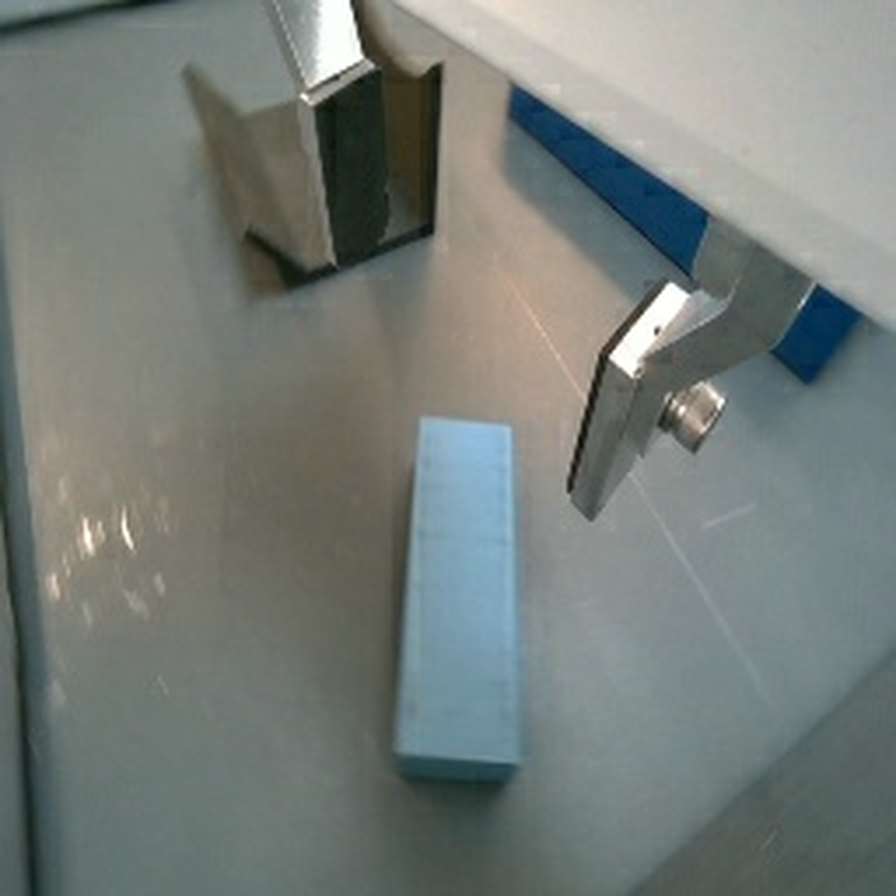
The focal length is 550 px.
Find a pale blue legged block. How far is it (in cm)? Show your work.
Position in the image: (460, 680)
Edge pixels: (407, 598), (516, 598)
Apparent size = 516 − 407 = 109 px
True size ≈ 3.9 cm
Distance from the camera = focal length × true size / apparent size = 550 × 3.9 / 109 = 19.7 cm
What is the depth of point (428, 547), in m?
0.203
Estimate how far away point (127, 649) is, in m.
0.207
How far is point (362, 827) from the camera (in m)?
0.185
